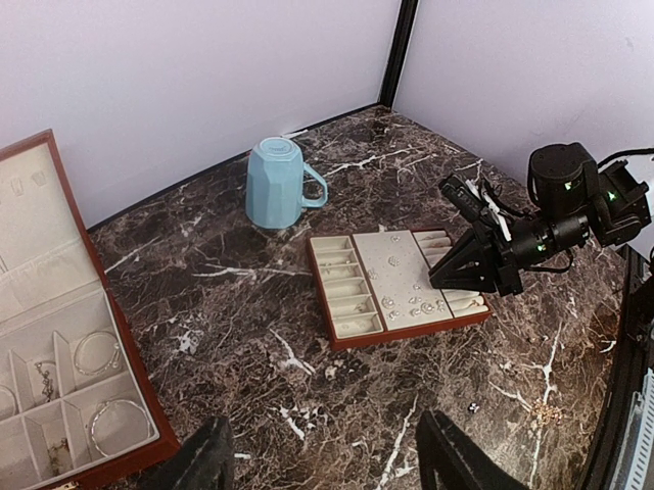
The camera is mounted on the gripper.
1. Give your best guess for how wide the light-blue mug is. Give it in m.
0.106
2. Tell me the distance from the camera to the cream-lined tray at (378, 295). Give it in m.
0.405
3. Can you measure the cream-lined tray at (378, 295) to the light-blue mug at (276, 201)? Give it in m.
0.179
